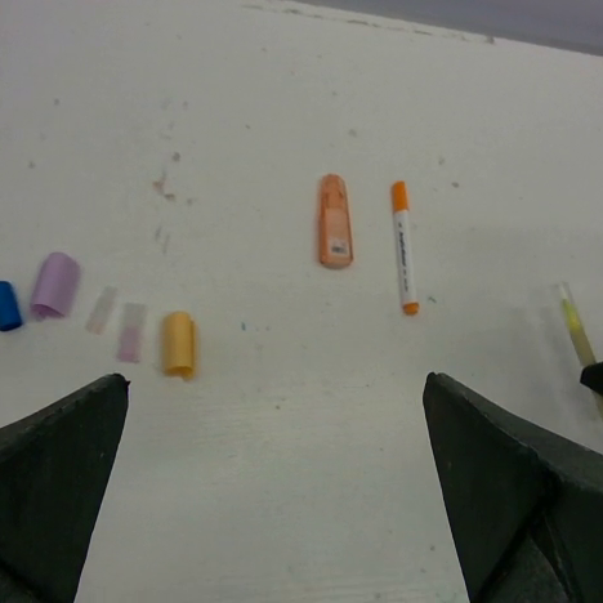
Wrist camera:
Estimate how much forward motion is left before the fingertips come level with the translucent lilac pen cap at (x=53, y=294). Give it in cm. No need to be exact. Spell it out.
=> fourteen centimetres
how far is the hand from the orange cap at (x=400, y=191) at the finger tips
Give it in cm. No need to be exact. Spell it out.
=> thirty-three centimetres
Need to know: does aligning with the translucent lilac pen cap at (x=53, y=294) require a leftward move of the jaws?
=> yes
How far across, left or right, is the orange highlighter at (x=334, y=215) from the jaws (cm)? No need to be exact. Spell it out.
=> right: three centimetres
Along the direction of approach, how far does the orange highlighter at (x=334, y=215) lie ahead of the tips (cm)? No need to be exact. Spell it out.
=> twenty-four centimetres
